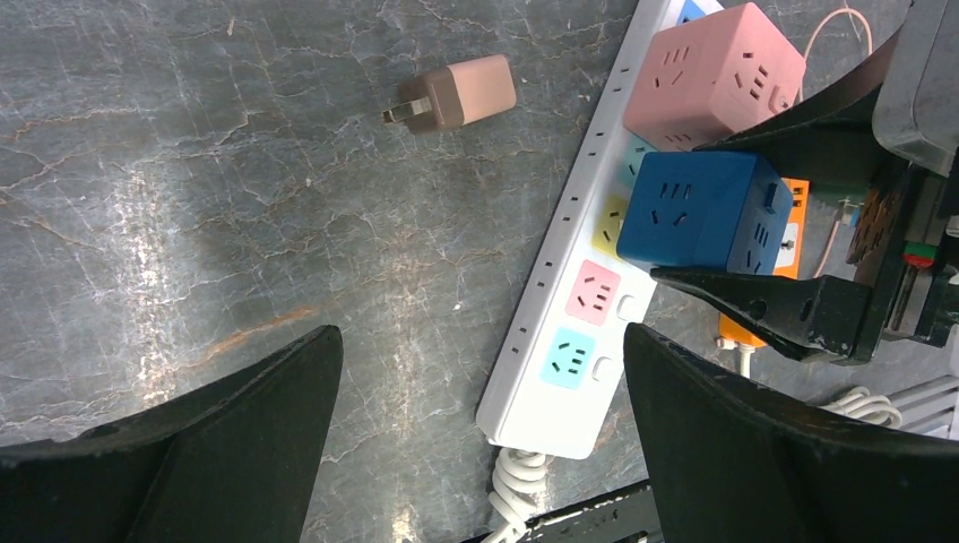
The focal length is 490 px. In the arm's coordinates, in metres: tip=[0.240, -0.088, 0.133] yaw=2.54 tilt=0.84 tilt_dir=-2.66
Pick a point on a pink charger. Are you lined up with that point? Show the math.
Pink charger: at (724, 67)
Spot straight below the gripper: (374, 274)
Error right in the picture ~ 0.147 m
Error up in the picture ~ 0.100 m
Picture right, in the arm's axes = (cos(yaw), sin(yaw)) = (cos(2.54), sin(2.54)) = (-0.824, 0.566)
Picture up, in the arm's axes = (-sin(yaw), cos(yaw)) = (-0.566, -0.824)
Move = error right * picture right + error up * picture up = 0.147 * (-0.824, 0.566) + 0.100 * (-0.566, -0.824) = (-0.178, 0.001) m
Target = tip + move = (0.240, -0.088) + (-0.178, 0.001) = (0.062, -0.087) m
Distance to move = sqrt((-0.178)**2 + 0.001**2) = 0.178 m
Lined up (within 0.02 m)? 0.178 >= 0.02, so no
